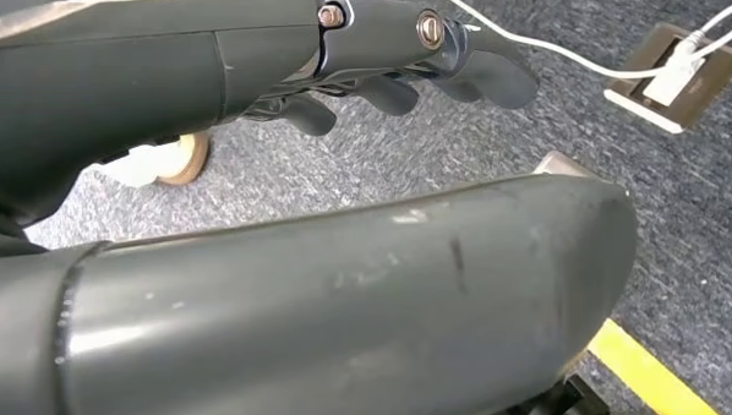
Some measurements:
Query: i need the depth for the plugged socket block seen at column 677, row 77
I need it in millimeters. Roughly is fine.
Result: 504 millimeters.
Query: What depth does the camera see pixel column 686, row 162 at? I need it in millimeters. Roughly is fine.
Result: 489 millimeters.
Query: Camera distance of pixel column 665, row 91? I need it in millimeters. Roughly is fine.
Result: 510 millimeters.
